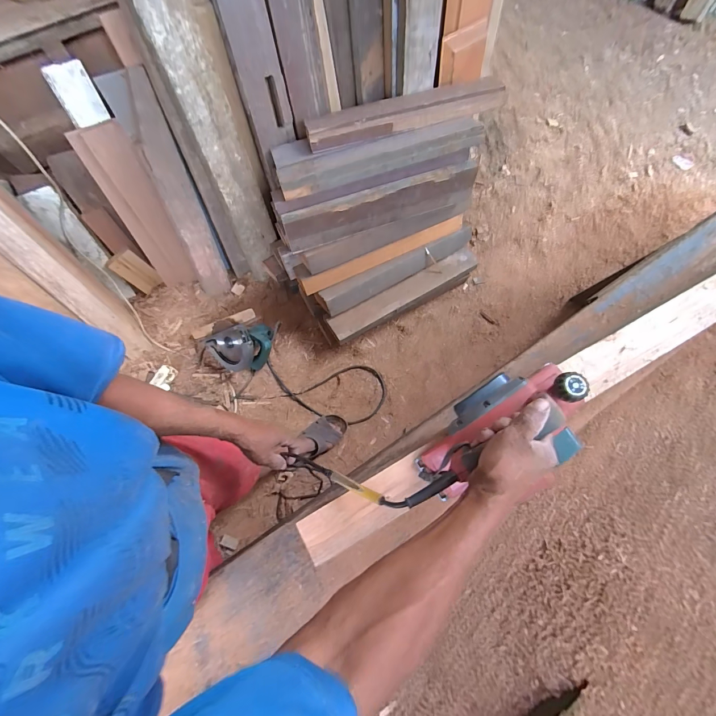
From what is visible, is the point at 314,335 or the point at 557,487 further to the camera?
the point at 314,335

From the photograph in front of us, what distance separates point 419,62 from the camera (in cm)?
107.8

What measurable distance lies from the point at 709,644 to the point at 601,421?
41.5 cm

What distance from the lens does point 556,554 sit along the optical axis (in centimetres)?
67.7

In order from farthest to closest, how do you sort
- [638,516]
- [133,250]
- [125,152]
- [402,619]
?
1. [133,250]
2. [125,152]
3. [638,516]
4. [402,619]

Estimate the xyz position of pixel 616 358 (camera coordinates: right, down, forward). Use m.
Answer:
(0.444, 0.000, 0.573)

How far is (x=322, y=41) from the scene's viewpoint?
45.19 inches

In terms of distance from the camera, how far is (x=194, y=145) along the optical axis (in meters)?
1.022

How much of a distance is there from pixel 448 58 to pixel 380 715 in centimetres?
181.3

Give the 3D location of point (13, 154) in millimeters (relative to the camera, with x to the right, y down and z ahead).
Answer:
(-1071, -632, 1041)

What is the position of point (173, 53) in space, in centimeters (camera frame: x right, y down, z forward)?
(-47.0, -77.7, 85.2)

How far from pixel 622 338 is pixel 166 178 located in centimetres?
130.8

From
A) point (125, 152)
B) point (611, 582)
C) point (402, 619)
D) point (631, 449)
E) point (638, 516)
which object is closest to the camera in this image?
point (402, 619)

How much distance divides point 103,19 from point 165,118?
251 mm

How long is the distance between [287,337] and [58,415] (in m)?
1.089

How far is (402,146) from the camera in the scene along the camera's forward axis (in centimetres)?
106.1

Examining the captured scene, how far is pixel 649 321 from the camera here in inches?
23.32

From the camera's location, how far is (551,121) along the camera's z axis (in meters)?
1.810

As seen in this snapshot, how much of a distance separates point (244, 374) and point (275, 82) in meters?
0.988

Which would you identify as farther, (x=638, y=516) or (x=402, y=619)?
(x=638, y=516)

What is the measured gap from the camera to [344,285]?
4.041 ft

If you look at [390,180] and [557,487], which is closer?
[557,487]

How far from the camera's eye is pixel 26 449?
0.766 ft
